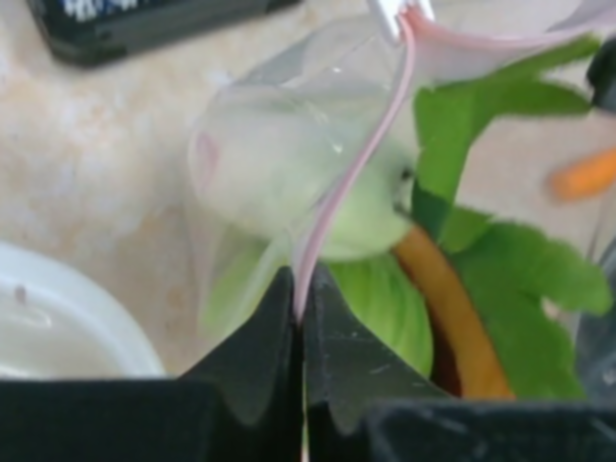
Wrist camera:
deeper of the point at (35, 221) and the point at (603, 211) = The point at (603, 211)
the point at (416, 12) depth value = 13.6 cm
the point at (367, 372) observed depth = 8.6 cm
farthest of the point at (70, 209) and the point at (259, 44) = The point at (259, 44)
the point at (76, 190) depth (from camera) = 41.7 cm
